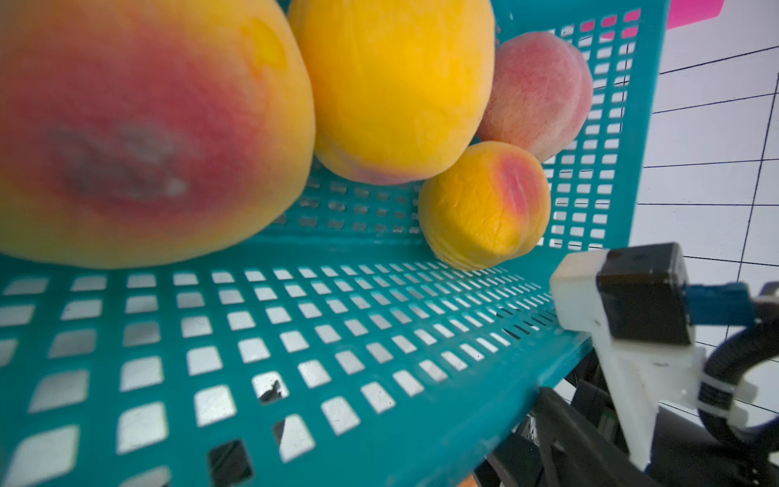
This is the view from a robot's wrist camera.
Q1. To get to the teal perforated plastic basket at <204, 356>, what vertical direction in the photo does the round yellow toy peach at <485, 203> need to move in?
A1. Down

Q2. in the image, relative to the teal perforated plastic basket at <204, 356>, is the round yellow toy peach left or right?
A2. Right

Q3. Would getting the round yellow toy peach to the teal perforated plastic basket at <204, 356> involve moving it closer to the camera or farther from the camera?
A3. Closer

